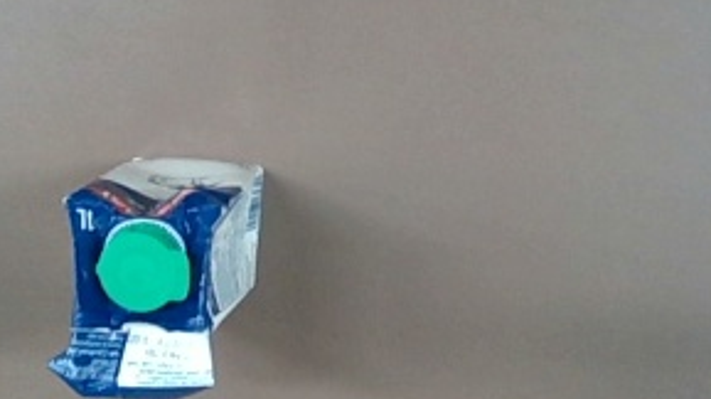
Is the green screw cap located at (143, 267) small enough across to fit a 8 cm opening?
=> Yes
How far does the camera sit from the green screw cap located at (143, 267)?
=> Around 34.4 cm
